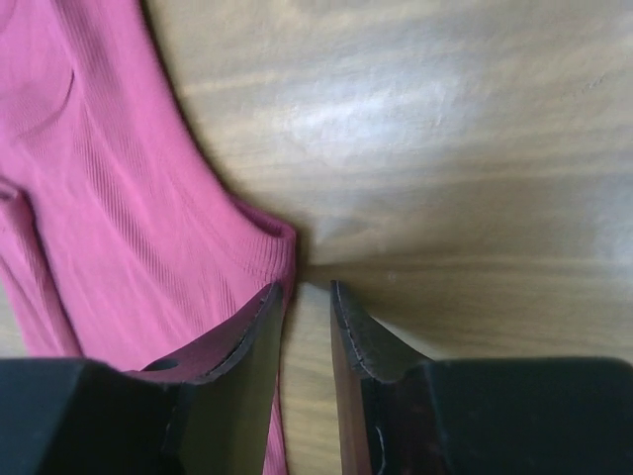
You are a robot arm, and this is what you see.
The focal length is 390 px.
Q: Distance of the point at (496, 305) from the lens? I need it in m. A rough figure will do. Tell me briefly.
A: Roughly 0.12 meters.
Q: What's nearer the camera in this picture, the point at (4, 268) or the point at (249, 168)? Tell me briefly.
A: Should be the point at (249, 168).
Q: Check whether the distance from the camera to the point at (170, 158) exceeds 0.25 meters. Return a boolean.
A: False
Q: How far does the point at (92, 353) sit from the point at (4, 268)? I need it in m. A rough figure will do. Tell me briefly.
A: My estimate is 0.10 meters.
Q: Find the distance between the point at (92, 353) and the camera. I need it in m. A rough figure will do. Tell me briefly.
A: It's roughly 0.29 meters from the lens.
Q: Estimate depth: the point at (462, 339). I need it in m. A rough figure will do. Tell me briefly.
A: I'd estimate 0.13 meters.
